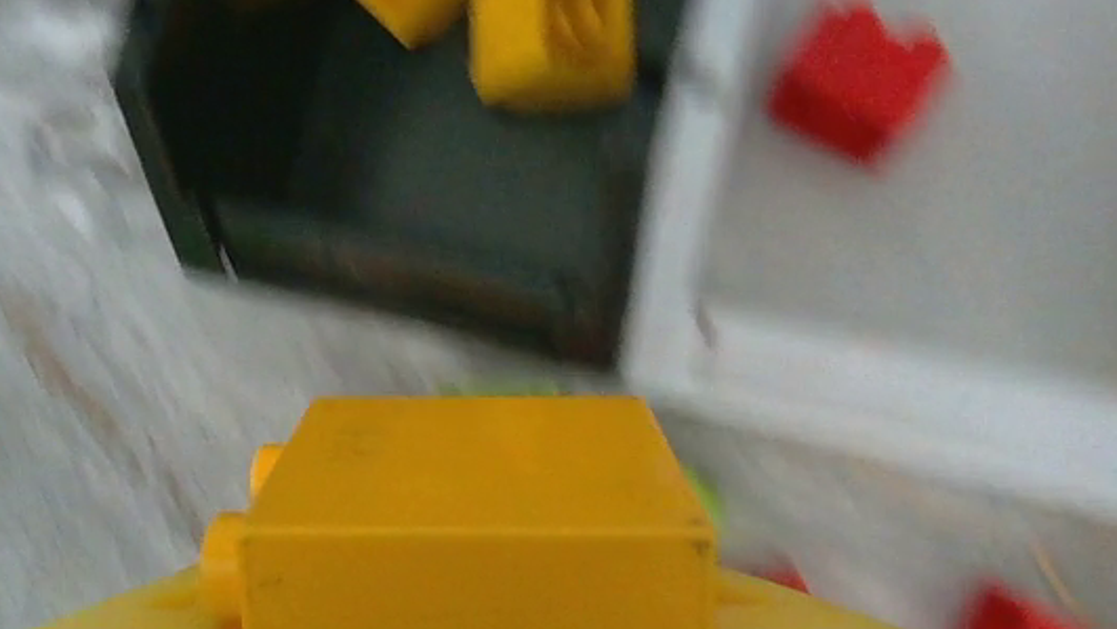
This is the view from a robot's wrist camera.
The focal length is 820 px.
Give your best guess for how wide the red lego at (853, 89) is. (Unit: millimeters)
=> Somewhere near 30 millimeters.
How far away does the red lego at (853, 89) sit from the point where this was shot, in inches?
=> Approximately 7.2 inches.
